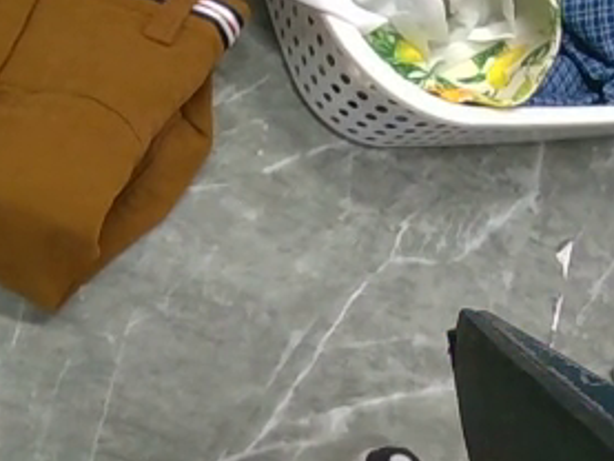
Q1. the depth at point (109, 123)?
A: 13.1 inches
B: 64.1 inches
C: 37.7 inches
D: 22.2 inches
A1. A: 13.1 inches

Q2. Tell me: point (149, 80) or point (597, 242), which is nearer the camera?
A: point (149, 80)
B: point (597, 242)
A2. A: point (149, 80)

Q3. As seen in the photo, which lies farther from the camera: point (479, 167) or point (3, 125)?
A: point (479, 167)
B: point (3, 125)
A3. A: point (479, 167)

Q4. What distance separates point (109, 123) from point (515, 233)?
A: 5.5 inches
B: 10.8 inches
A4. B: 10.8 inches

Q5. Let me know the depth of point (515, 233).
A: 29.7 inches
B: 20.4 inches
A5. B: 20.4 inches

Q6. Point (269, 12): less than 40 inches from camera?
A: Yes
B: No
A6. A: Yes

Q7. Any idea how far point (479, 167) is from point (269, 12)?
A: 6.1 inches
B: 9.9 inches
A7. A: 6.1 inches

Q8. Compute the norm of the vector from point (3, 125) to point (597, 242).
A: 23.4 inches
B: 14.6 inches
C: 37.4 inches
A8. B: 14.6 inches

